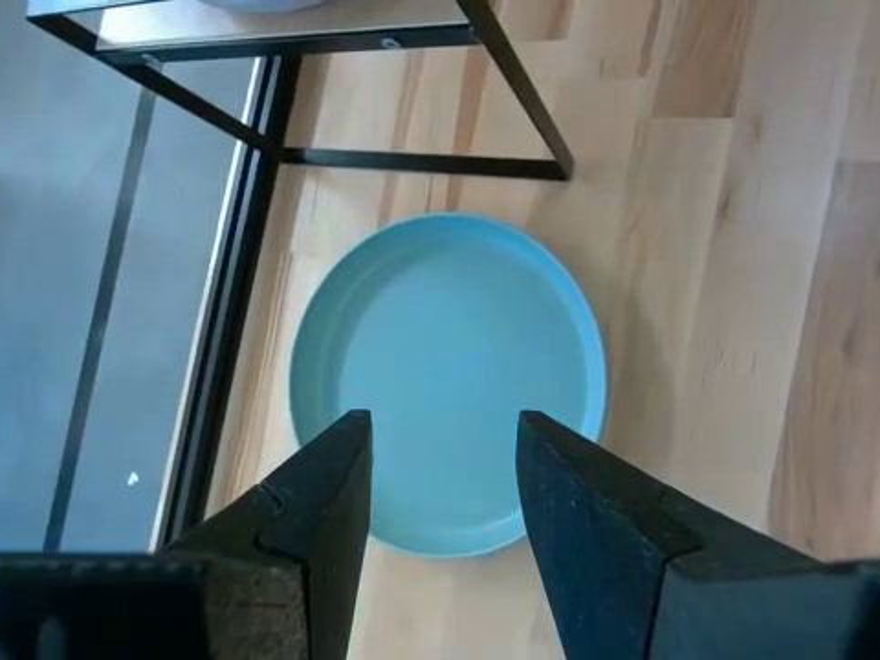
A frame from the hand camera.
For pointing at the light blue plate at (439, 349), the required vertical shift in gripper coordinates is down.
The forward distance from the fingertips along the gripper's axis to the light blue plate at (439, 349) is 22.3 cm.
